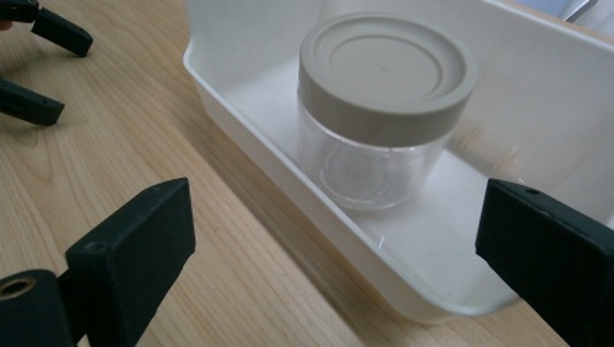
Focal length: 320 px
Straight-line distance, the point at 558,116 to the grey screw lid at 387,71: 10.7 cm.
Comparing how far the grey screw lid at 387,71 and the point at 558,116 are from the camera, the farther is the point at 558,116.
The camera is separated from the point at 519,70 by 17.9 cm.
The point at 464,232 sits 18.8 cm from the camera.
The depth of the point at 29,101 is 21.2 cm.
